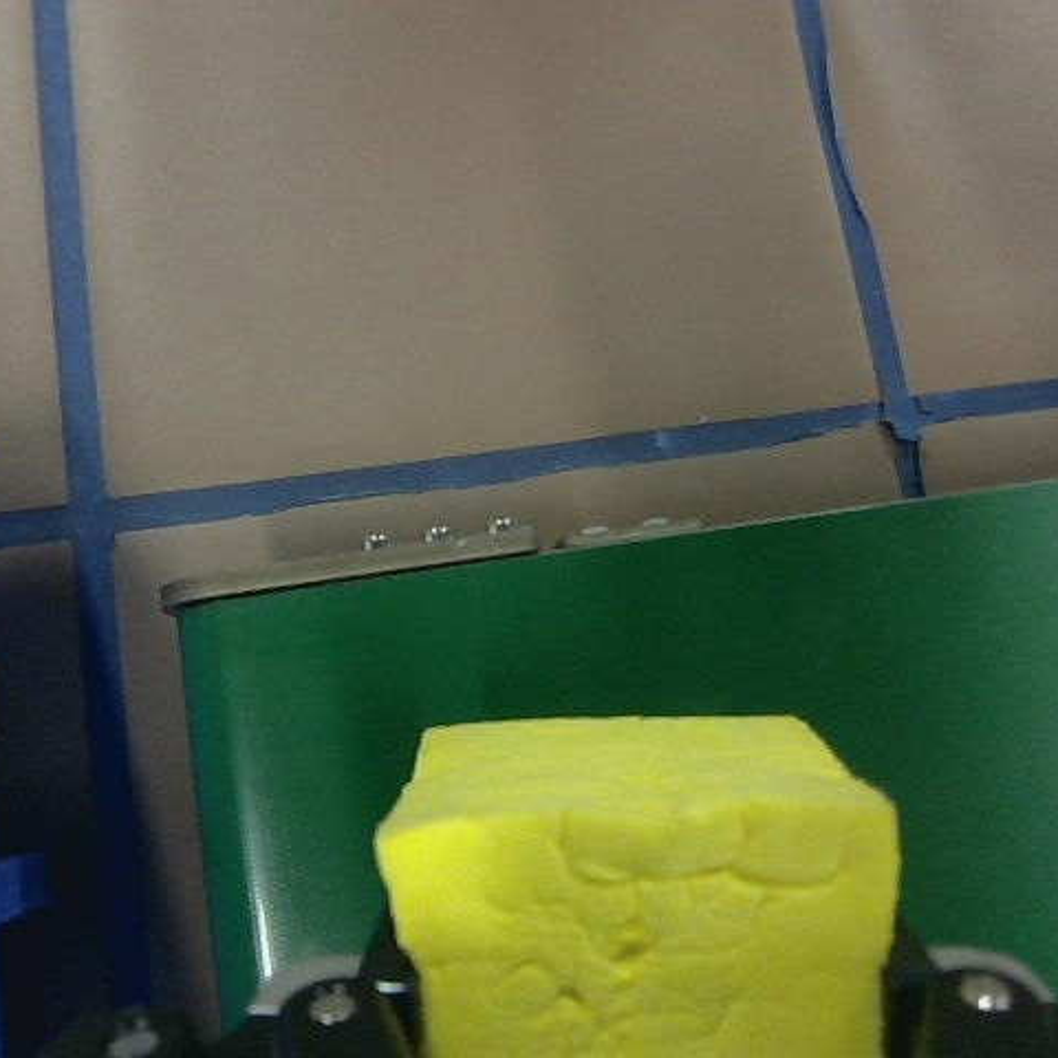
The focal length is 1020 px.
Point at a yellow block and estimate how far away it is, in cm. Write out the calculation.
Location: (629, 887)
Opposite edges: (386, 887), (895, 887)
Size in pixels = 895 − 386 = 509 px
Actual size ≈ 6.2 cm
Distance from the camera = focal length × actual size / size in pixels = 1020 × 6.2 / 509 = 12.4 cm
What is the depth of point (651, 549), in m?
0.231
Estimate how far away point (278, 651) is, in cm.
21.5
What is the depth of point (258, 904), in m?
0.203
